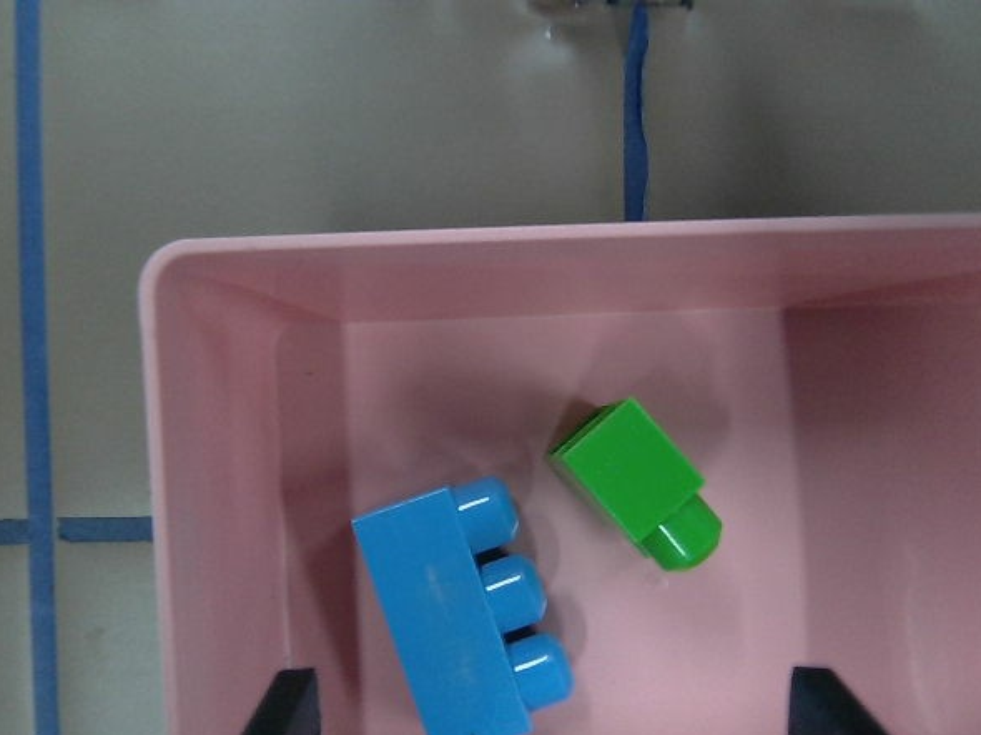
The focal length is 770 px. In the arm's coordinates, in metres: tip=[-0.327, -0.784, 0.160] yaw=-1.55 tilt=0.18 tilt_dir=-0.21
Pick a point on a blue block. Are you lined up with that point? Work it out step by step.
Blue block: pixel (464, 624)
Spot straight below the gripper: (523, 578)
Offset right in the image ≈ -0.022 m
Offset up in the image ≈ -0.016 m
Image right, in the arm's axes = (cos(yaw), sin(yaw)) = (cos(-1.55), sin(-1.55)) = (0.021, -1.000)
Image up, in the arm's axes = (-sin(yaw), cos(yaw)) = (1.000, 0.021)
Move = offset right × image right + offset up × image up = -0.022 × (0.021, -1.000) + (-0.016) × (1.000, 0.021) = (-0.016, 0.022) m
New position = tip + move = (-0.327, -0.784) + (-0.016, 0.022) = (-0.343, -0.762) m
Distance to move = √((-0.016)² + 0.022²) = 0.027 m
Lined up (within 0.02 m)? 0.027 ≥ 0.02, so no
